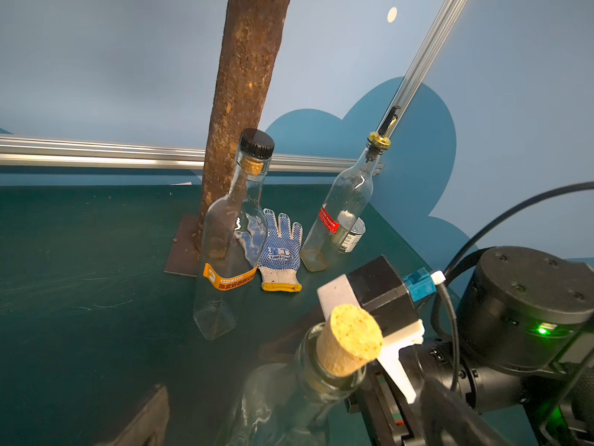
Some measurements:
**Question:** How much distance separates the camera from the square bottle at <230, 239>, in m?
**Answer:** Approx. 0.240 meters.

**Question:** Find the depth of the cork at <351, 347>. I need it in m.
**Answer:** Approx. 0.109 meters.

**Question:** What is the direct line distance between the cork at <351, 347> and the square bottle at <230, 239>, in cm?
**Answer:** Approx. 16.3 centimeters.

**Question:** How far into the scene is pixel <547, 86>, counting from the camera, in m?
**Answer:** Approx. 0.512 meters.

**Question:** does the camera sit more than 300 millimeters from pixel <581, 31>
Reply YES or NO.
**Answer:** YES.

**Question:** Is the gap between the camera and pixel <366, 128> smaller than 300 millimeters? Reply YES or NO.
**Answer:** NO.

